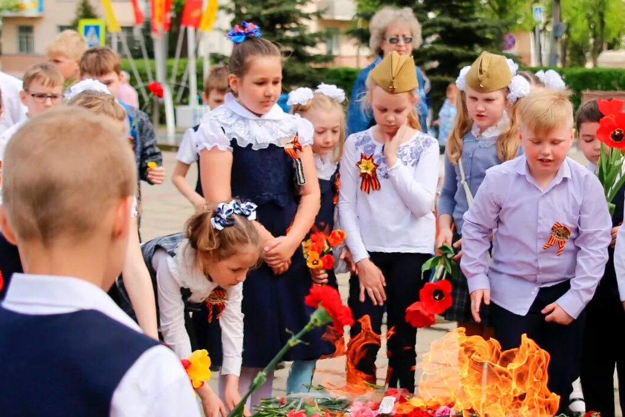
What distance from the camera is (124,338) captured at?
5.97 feet

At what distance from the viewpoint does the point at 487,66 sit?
5.65 meters

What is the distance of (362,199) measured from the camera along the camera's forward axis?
570cm

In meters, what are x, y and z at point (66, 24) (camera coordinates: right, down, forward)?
(-13.48, -10.20, 62.15)

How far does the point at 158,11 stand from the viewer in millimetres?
21877

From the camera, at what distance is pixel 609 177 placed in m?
5.92

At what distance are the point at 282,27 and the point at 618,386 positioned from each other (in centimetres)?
2390

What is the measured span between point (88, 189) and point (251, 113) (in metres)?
3.39

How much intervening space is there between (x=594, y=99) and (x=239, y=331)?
2.91 meters

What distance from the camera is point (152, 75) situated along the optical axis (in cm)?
2975

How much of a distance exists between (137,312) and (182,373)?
2.47 meters

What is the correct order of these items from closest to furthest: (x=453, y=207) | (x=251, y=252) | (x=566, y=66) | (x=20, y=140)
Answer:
1. (x=20, y=140)
2. (x=251, y=252)
3. (x=453, y=207)
4. (x=566, y=66)

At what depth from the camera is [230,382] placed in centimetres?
493

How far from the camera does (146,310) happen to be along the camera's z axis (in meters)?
4.24

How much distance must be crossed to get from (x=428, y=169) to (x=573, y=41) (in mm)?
59236

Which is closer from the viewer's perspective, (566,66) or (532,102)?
(532,102)

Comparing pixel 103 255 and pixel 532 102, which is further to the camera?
pixel 532 102

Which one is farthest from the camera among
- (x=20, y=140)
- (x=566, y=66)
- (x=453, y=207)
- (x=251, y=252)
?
(x=566, y=66)

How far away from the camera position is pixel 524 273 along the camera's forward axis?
494cm

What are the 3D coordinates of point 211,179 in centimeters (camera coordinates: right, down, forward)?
(-46, -14, 516)

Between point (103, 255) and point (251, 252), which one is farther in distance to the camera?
point (251, 252)

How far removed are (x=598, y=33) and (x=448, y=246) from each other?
193 feet

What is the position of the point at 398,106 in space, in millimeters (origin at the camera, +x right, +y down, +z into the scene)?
(444, -523, 5572)
